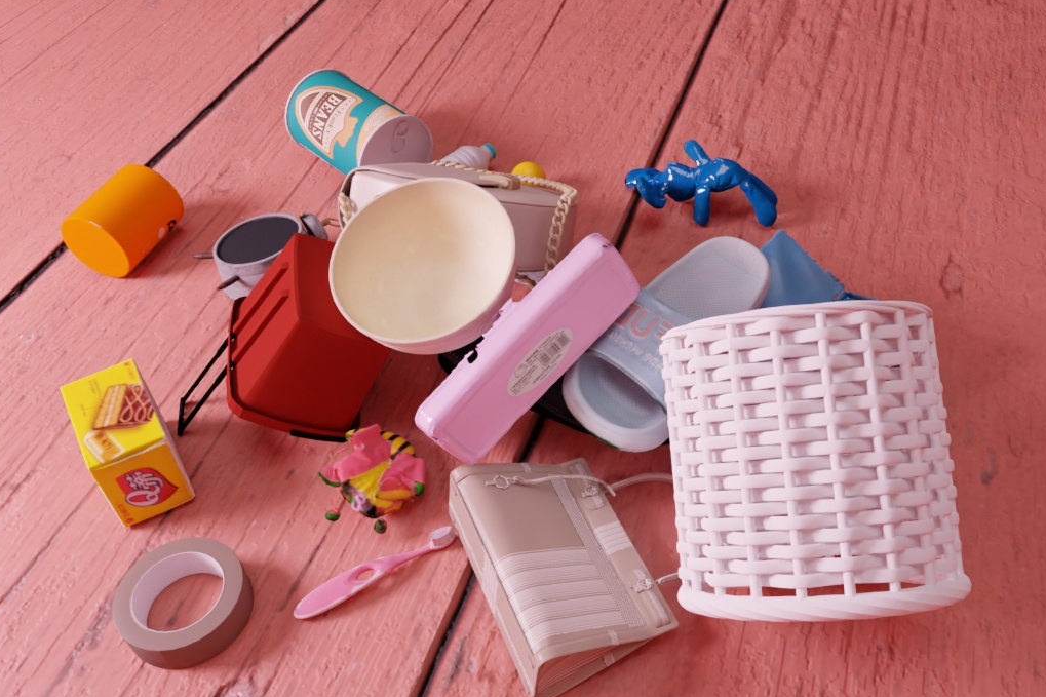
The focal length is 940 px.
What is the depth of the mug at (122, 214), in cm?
99.6
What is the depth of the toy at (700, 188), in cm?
101.6
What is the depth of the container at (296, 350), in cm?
83.0
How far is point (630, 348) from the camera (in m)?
0.740
